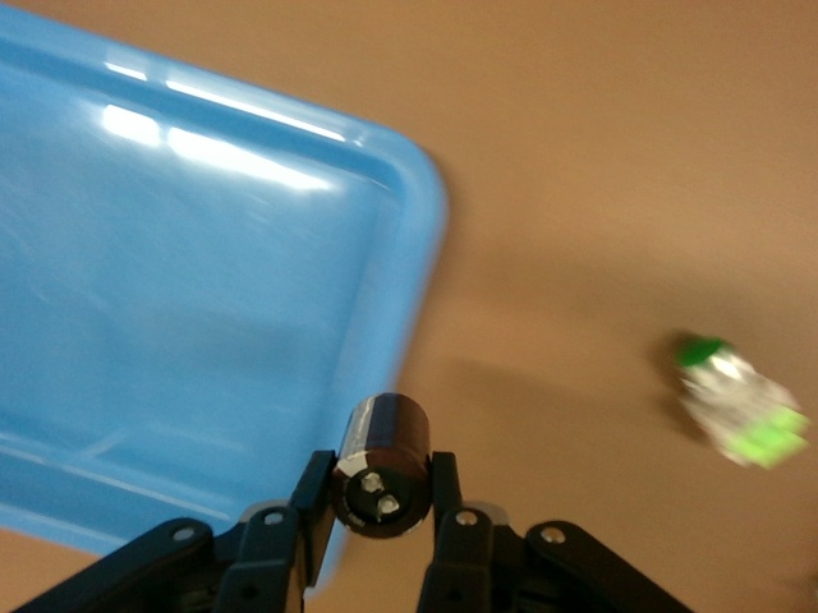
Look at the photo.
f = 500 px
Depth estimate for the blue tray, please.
26.3 centimeters
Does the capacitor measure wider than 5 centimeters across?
no
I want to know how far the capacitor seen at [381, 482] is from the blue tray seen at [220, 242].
17.7 centimeters
